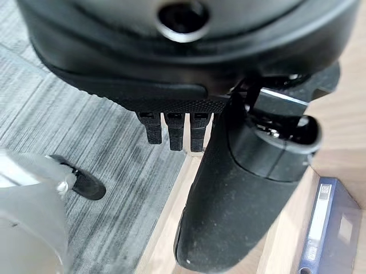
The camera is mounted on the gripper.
Q: Using depth, how far is the point at (235, 245) from the point at (323, 133), in cm? Round it.
A: 32
Q: Tell me the distance from the viewpoint to the point at (158, 111). Answer in cm. Round it.
A: 9
Q: Could you estimate how far the point at (235, 245) is from the camera, in cm? Round it.
A: 7
Q: Who's closer to the camera, the point at (213, 211) or the point at (25, 91)?
A: point at (213, 211)
Q: I'd like to know how much farther the point at (323, 133) is than the point at (346, 102) from where the camera is. Answer in cm. Round it.
A: 6
Q: distance from camera to the point at (166, 260), in cm? Round it.
A: 61
